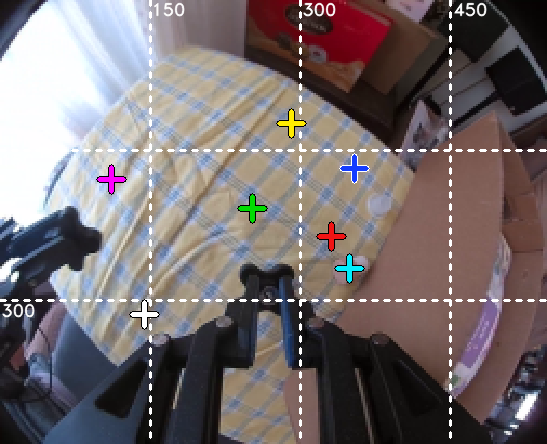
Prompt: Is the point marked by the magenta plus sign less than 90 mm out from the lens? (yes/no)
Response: no

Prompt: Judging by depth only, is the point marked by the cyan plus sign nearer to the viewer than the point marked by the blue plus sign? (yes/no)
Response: yes

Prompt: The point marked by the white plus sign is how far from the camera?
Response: 169 mm

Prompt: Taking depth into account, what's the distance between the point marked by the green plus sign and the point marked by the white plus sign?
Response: 152 mm

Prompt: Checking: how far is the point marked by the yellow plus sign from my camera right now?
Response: 211 mm

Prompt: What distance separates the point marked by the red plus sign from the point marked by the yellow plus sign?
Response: 129 mm

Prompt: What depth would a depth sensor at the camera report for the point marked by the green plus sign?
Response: 196 mm

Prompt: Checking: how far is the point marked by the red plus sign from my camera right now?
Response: 200 mm

